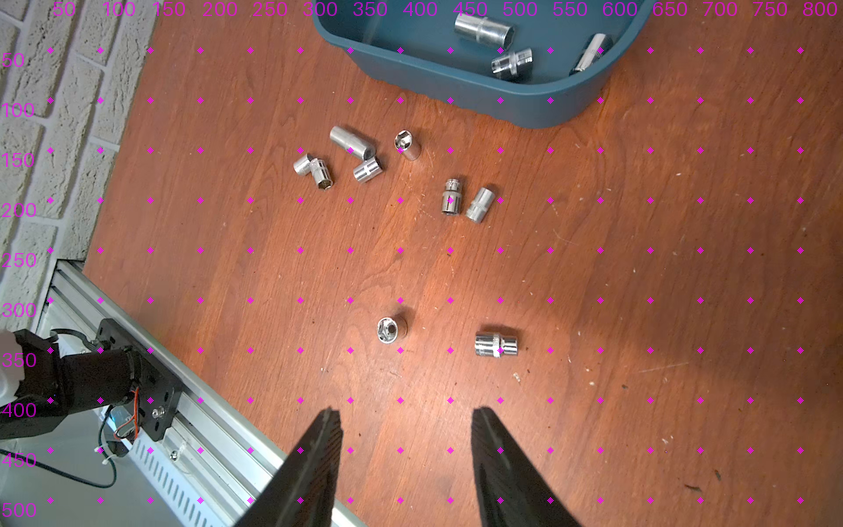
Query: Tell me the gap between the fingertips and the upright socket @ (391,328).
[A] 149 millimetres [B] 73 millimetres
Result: [A] 149 millimetres
